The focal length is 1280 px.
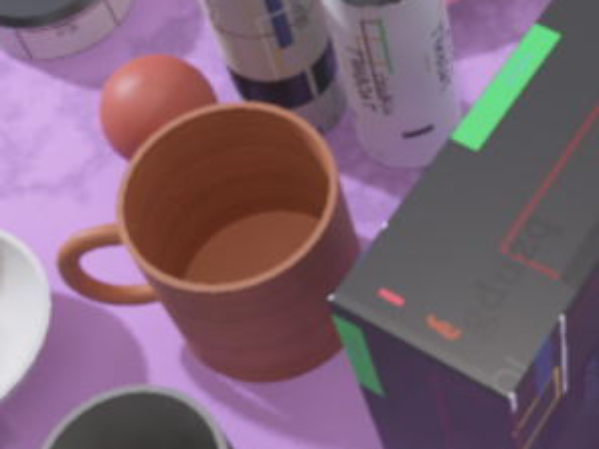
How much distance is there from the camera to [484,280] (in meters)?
0.373

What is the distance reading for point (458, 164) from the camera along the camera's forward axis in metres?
0.395

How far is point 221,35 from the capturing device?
0.593 meters

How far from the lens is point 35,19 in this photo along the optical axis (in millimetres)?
689

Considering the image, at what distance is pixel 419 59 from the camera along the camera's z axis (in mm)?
565

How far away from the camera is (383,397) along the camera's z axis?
0.427 m
